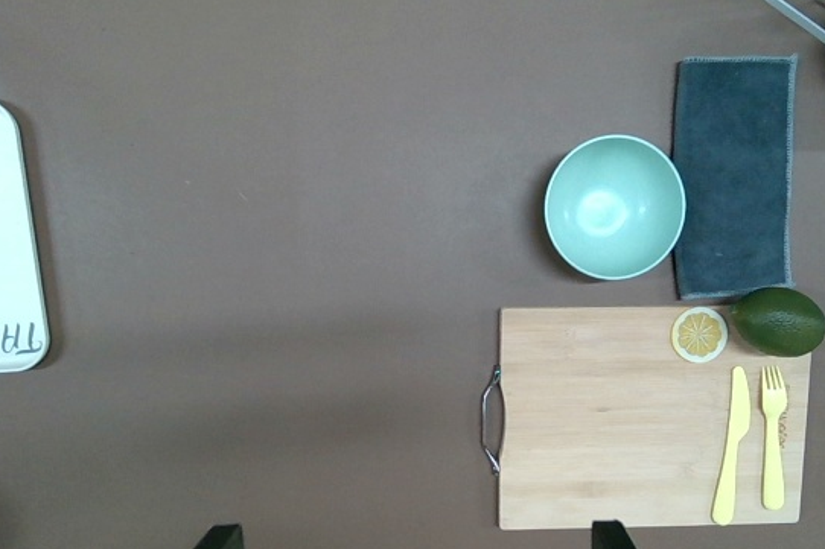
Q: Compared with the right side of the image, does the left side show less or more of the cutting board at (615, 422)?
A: less
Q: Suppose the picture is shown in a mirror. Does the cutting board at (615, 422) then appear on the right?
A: no
